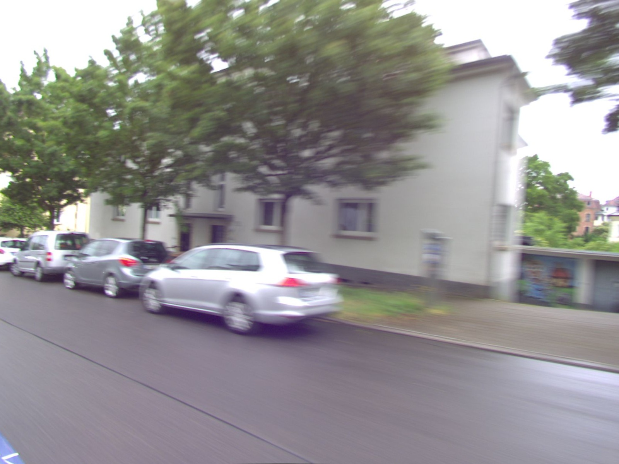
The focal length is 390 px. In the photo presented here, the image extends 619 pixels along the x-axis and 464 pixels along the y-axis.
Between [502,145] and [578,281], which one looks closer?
[502,145]

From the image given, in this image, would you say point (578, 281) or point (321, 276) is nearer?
point (321, 276)

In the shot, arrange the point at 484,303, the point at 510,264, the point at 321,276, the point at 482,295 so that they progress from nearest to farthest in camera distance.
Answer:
the point at 321,276, the point at 484,303, the point at 482,295, the point at 510,264

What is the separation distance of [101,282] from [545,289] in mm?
16794

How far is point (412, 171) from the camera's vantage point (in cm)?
901

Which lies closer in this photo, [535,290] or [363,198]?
[363,198]

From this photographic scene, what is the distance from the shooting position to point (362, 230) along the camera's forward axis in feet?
41.8

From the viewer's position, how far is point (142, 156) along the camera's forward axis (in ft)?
47.1

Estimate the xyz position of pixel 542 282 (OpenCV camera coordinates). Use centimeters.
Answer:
(968, 202, 1677)

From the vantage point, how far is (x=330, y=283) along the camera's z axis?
654 cm

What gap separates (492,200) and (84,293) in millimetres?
11438

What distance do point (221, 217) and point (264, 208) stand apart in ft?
7.23

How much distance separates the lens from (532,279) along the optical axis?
55.6ft

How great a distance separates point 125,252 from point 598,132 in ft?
35.3

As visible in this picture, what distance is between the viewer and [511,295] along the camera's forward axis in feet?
40.4

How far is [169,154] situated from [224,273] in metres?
9.94

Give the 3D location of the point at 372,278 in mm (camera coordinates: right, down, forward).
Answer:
(1961, 1424, 12235)

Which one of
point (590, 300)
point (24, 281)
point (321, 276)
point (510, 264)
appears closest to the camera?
point (321, 276)

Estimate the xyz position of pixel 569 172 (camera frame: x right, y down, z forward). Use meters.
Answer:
(33.09, -7.41, 51.56)

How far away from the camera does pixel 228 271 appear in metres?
6.56

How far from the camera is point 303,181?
390 inches

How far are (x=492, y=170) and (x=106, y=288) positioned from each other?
10558 millimetres

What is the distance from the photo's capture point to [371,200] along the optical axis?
41.3 ft
